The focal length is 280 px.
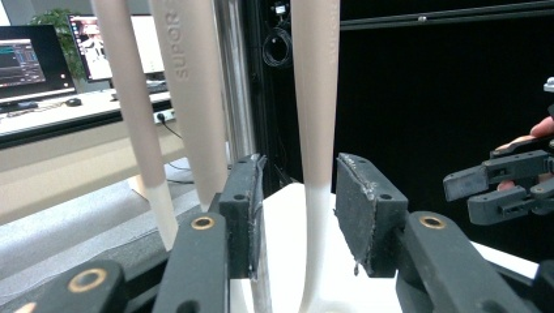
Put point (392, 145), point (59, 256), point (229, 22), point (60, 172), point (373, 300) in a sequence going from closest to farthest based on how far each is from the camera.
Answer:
point (229, 22) → point (373, 300) → point (392, 145) → point (60, 172) → point (59, 256)

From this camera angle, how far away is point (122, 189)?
2212 mm

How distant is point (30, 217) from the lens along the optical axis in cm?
192.6

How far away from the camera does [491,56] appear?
2.962 feet

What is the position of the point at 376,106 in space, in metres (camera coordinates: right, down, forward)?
(0.427, -0.216, 1.208)

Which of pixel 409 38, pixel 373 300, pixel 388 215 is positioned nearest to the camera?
pixel 388 215

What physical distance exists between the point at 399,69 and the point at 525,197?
98.9 centimetres

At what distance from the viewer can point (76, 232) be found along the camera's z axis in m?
1.736

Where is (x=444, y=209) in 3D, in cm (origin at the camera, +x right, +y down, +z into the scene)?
(68.7, 21.5, 115.3)

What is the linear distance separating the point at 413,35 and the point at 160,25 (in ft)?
3.760

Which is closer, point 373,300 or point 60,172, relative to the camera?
point 373,300

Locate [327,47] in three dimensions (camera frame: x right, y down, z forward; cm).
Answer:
(1.8, -4.0, 10.3)

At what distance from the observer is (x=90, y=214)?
6.299 feet

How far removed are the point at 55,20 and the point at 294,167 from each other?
3364 mm

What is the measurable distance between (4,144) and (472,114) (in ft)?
4.837

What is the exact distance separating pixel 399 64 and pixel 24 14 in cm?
550.4

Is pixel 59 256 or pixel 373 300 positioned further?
pixel 59 256

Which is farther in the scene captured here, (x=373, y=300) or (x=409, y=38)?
(x=409, y=38)

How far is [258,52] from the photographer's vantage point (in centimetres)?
139.4

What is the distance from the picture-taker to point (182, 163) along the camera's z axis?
2394 millimetres

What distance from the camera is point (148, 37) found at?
5.808 ft

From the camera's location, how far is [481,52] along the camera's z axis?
36.13 inches

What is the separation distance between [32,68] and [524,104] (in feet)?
7.046
